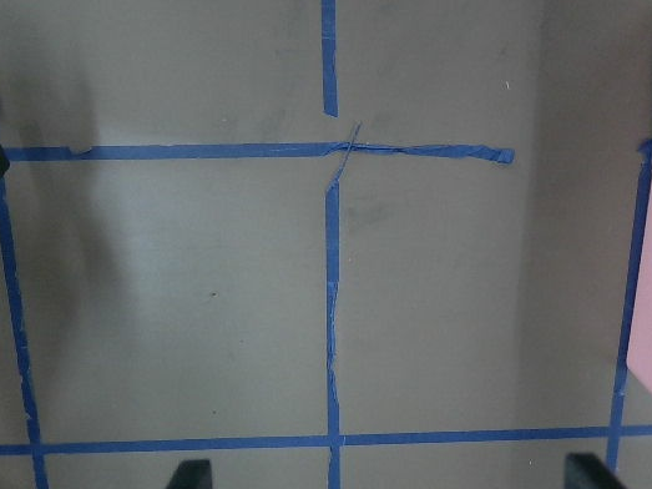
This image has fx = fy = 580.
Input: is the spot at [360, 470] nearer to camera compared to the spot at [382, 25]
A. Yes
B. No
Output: B.
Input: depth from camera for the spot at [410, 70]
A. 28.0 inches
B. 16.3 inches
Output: B.
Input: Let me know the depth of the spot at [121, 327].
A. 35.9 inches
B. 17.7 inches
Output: B.
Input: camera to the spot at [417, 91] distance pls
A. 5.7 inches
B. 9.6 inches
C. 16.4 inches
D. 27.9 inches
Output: C.
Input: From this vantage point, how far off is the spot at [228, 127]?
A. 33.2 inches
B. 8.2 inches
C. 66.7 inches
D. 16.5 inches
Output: D.
